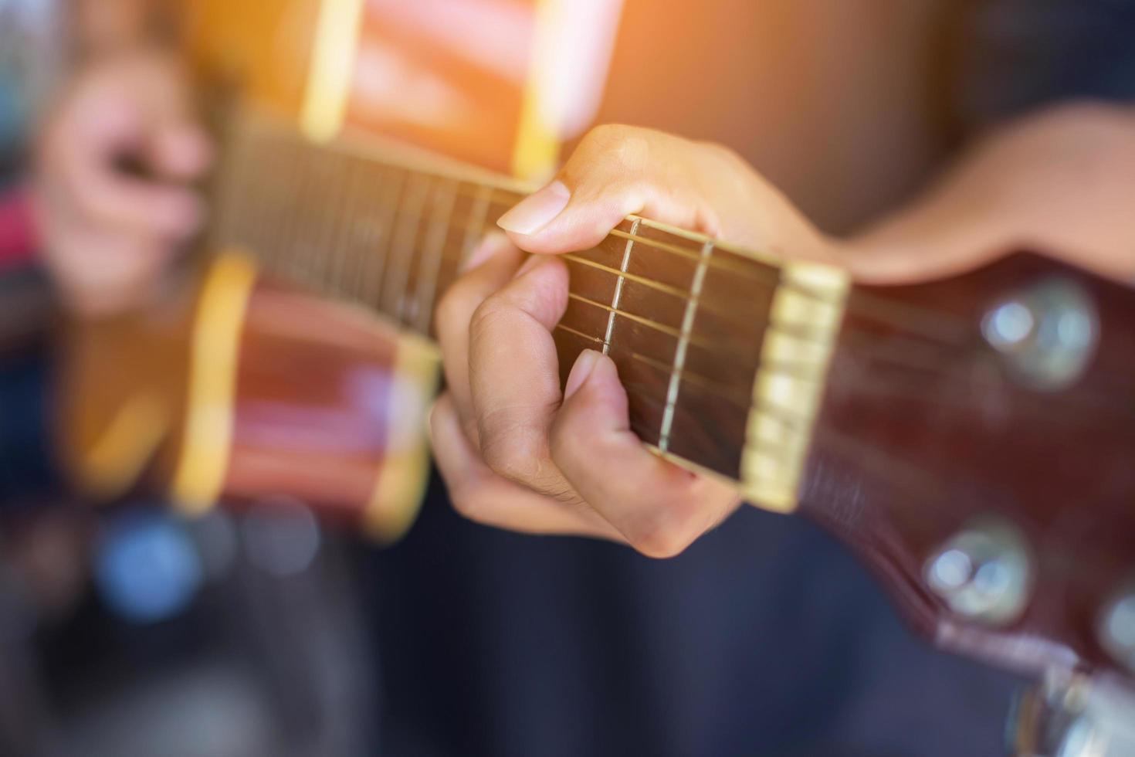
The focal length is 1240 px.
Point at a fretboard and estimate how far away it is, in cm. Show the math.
Pixel: (622, 297)
Endpoints: (227, 166), (818, 393)
Apparent size = sqrt((818 - 227)**2 + (393 - 166)**2) = 633 px
True size ~ 15.4 cm
Distance = focal length * true size / apparent size = 1240 * 15.4 / 633 = 30.2 cm
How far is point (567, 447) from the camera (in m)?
0.301
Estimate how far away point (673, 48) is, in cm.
35.2
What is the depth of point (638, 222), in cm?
29.5
